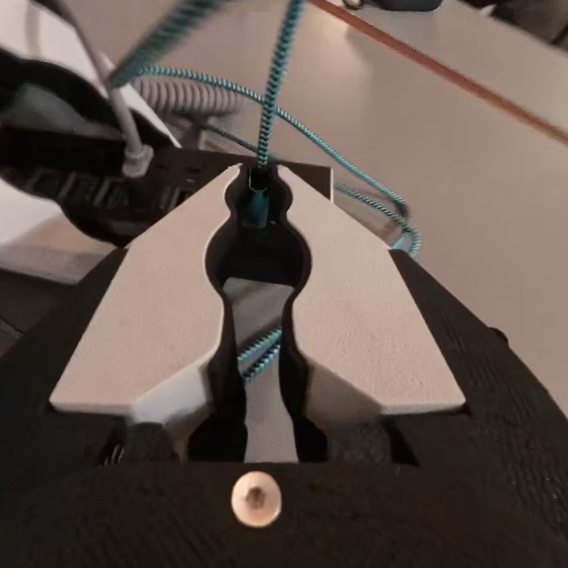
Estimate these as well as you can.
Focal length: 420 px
> Would you say the spot at (x=471, y=400) or the spot at (x=80, y=250) is farther from the camera? Tell me briefly.
The spot at (x=80, y=250), I'd say.
> Would you say the spot at (x=319, y=347) or the spot at (x=504, y=334) is farther from the camera? Tell me briefly.
The spot at (x=504, y=334), I'd say.
> Would you say the spot at (x=96, y=486) or the spot at (x=213, y=226) is farther from the camera? Tell me briefly.
The spot at (x=213, y=226), I'd say.
